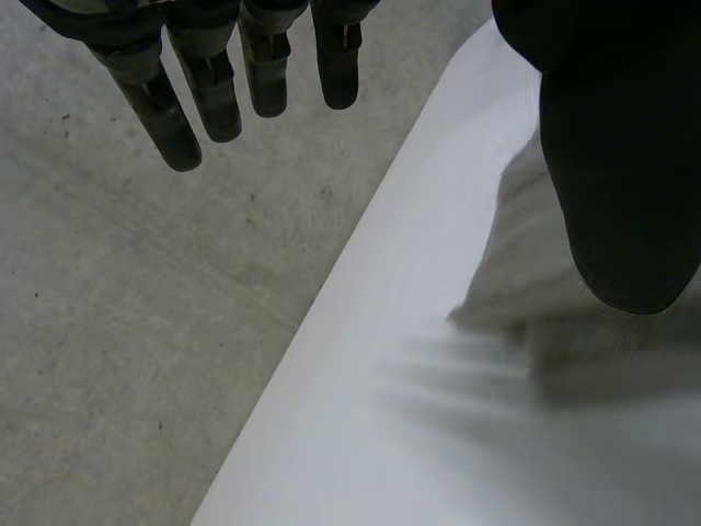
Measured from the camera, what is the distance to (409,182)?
607 mm

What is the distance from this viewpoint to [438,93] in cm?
77.7

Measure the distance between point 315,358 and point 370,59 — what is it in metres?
0.57

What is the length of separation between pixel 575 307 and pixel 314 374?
1.036 feet

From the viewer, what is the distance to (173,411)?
22.80 inches

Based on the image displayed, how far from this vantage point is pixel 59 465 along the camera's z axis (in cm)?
51.9

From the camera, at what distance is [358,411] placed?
354 millimetres

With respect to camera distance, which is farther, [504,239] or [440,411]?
[504,239]

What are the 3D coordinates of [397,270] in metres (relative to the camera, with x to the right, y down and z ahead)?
(0.048, 0.004, 0.458)

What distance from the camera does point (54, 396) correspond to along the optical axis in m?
0.53

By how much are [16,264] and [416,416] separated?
1.727ft

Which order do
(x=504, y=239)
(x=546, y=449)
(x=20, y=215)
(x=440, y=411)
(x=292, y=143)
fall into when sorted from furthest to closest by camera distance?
(x=292, y=143)
(x=20, y=215)
(x=504, y=239)
(x=440, y=411)
(x=546, y=449)

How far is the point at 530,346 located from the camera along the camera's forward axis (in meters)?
0.24

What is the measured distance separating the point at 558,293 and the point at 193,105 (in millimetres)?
585

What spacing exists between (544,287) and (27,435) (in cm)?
59.4

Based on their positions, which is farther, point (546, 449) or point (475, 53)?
point (475, 53)

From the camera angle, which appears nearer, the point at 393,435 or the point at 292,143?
the point at 393,435

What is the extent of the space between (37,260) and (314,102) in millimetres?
470

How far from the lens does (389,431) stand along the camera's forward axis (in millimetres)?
303

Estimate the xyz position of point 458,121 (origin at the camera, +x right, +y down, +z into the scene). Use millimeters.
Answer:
(144, -197, 579)

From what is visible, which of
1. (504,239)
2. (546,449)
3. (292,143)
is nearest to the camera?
(546,449)

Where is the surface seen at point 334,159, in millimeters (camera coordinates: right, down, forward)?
(-29, -182, 731)

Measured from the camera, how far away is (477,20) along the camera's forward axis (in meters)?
0.92
